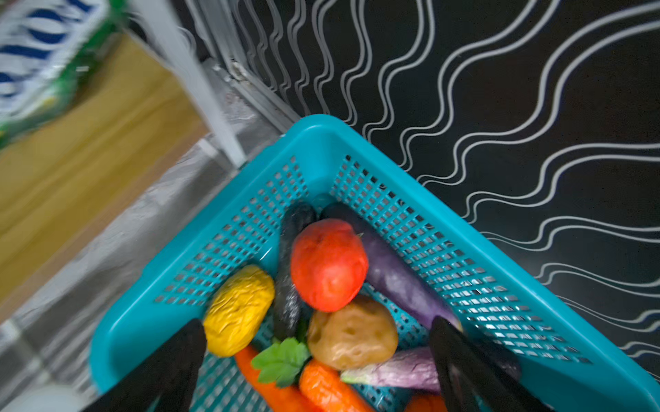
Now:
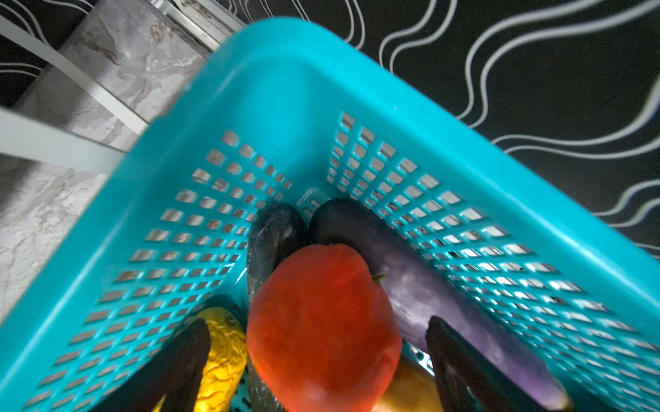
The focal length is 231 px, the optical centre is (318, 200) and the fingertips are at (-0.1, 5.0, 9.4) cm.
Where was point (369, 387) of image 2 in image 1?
[352, 270]
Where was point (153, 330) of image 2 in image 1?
[224, 265]
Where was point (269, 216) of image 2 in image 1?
[297, 206]
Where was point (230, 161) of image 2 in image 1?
[289, 172]
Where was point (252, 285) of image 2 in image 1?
[284, 246]
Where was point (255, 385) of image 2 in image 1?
[280, 308]
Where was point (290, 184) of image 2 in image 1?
[309, 192]
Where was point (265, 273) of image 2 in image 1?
[293, 237]
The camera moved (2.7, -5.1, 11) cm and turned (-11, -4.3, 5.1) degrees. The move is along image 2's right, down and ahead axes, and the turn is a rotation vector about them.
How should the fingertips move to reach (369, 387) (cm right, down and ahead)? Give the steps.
Match in image 1: (352, 270)
Lens distortion: small
With the camera's turn undone = (352, 270) rotated by (11, 4.3, -5.1) degrees = (372, 220)
Parallax in y = 220 − 387 = -167 px
Pixels from centre = 220 − 200 = 20 px
Depth = (focal length × move down − pixels from centre × move ahead) ÷ parallax = (231 × (-5.1) − 20 × 11) ÷ (-167) = (-1178.1 − 220) ÷ (-167) = -1398.1 ÷ (-167) = 8.4 cm
Right of the camera ≈ 1.8 cm
Down from the camera ≈ 6.4 cm
From the fingertips = (right, down, depth) − fingertips = (1.8, 6.4, 8.4) − (-0.1, 5.0, 9.4) = (1.9, 1.4, -1.0) cm
Between the fingers? yes
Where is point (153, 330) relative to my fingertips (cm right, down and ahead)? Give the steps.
Match in image 1: (224, 265)
Lens distortion: small
With the camera's turn undone = (224, 265) rotated by (11, 4.3, -5.1) degrees = (250, 225)
Parallax in y = 225 − 330 = -105 px
Pixels from centre = 225 − 200 = 25 px
Depth = (focal length × move down − pixels from centre × move ahead) ÷ parallax = (231 × (-5.1) − 25 × 11) ÷ (-105) = (-1178.1 − 275) ÷ (-105) = -1453.1 ÷ (-105) = 13.8 cm
Right of the camera ≈ -9.8 cm
Down from the camera ≈ 7.3 cm
From the fingertips = (right, down, depth) − fingertips = (-9.8, 7.3, 13.8) − (-0.1, 5.0, 9.4) = (-9.7, 2.3, 4.4) cm
Between the fingers? no
